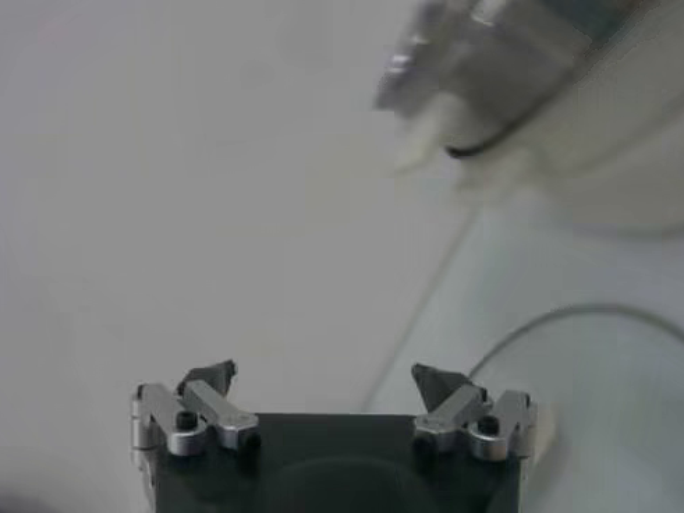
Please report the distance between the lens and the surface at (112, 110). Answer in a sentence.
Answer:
The camera is separated from the surface at (112, 110) by 55.6 cm.
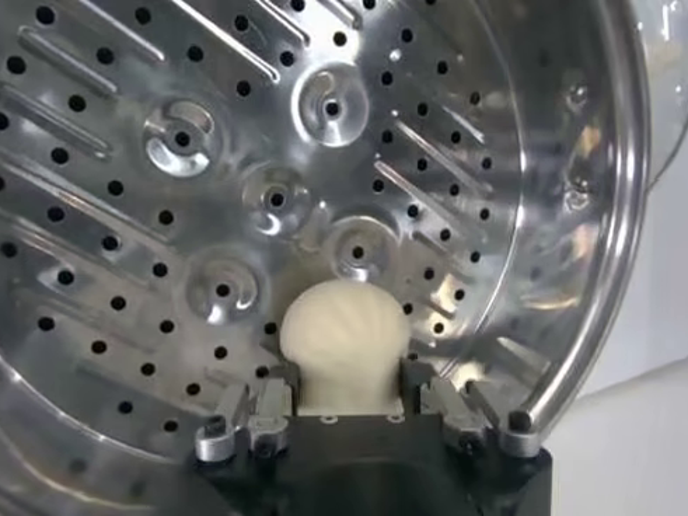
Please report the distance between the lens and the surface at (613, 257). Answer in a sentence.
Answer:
The camera is separated from the surface at (613, 257) by 21.0 cm.
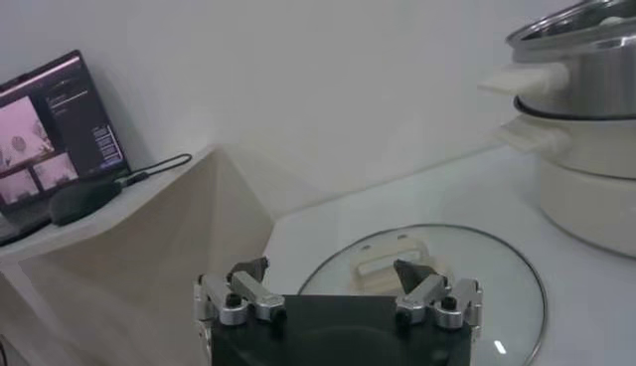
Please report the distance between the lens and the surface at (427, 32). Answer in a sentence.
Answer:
The camera is separated from the surface at (427, 32) by 56.2 cm.
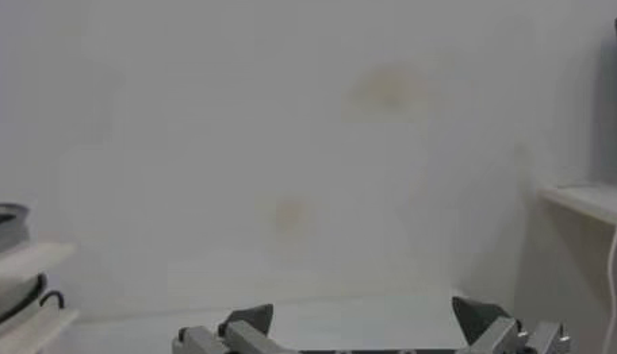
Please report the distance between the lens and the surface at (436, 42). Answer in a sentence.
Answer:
The camera is separated from the surface at (436, 42) by 65.6 cm.
